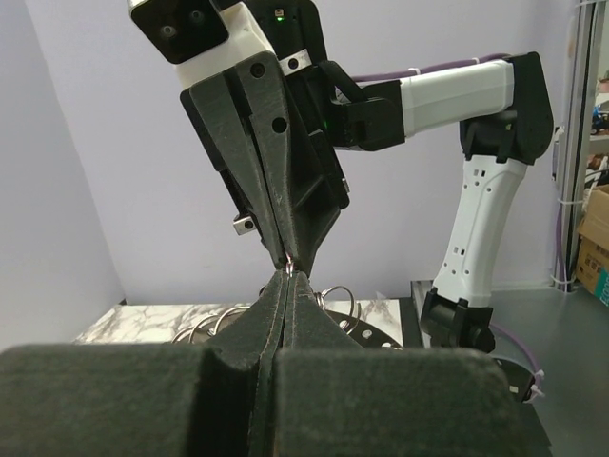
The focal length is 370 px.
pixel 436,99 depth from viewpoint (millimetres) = 369
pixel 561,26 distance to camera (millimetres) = 621
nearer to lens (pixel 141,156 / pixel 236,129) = pixel 236,129
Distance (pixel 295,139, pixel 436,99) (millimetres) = 220
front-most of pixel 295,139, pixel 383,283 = pixel 295,139
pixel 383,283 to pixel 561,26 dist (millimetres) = 577
